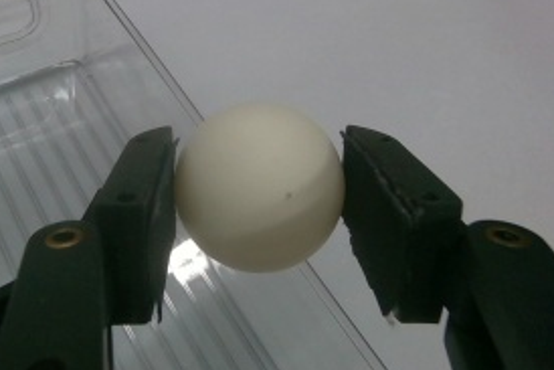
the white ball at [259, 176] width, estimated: 3.5 cm
